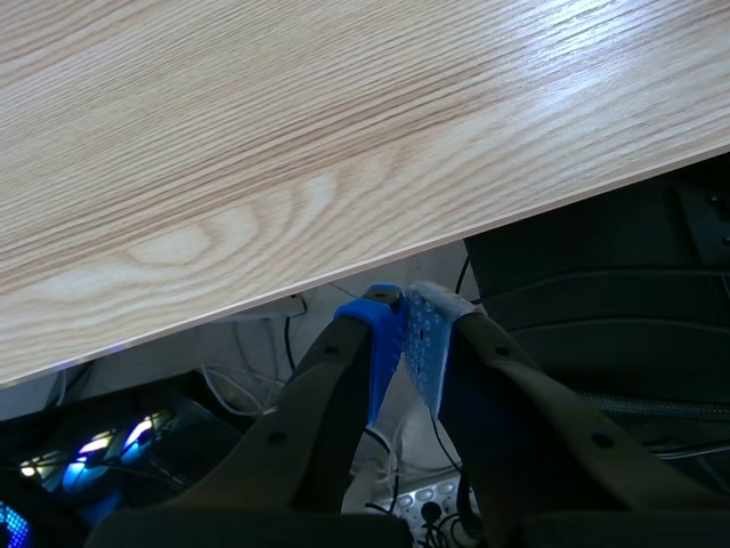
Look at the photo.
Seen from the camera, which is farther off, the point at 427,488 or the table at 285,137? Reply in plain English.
Of the pair the point at 427,488 and the table at 285,137, the one farther out is the point at 427,488.
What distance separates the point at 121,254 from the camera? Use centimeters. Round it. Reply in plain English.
The camera depth at the point at 121,254 is 18 centimeters.
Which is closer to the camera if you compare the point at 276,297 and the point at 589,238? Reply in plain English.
Checking the point at 276,297 against the point at 589,238, the one with less depth is the point at 276,297.
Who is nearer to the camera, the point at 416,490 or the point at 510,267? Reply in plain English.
Of the point at 416,490 and the point at 510,267, the lower depth value goes to the point at 510,267.
